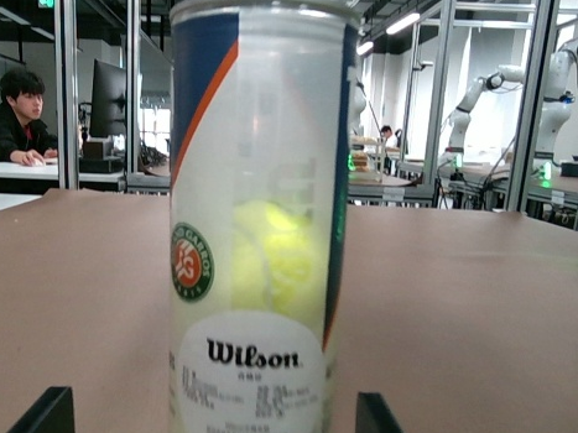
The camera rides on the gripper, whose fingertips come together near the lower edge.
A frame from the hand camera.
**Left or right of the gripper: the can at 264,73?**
right

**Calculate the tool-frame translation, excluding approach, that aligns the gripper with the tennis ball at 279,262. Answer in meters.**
right: 0.022 meters, up: 0.052 meters

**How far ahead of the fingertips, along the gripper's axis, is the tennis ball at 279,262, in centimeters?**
approximately 1.3 centimeters

